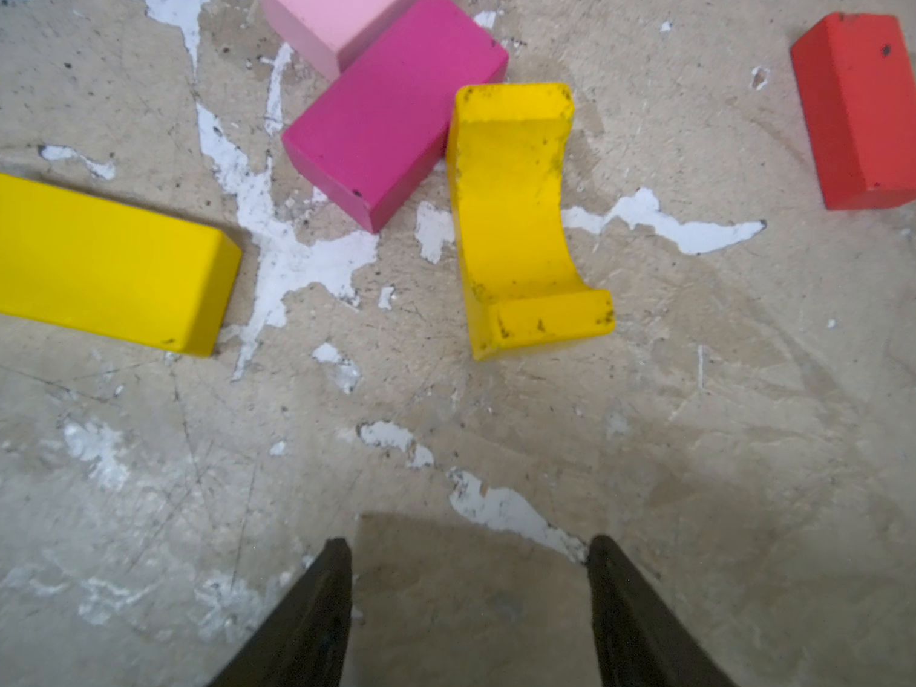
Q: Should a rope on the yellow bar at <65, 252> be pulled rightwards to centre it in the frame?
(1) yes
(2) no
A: (1)
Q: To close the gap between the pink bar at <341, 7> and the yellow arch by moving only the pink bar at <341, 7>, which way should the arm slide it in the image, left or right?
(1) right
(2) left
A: (1)
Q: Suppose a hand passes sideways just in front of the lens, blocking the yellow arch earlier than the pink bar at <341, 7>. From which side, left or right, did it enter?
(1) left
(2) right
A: (2)
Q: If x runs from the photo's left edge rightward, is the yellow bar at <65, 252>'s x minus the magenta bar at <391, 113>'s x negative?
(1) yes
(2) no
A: (1)
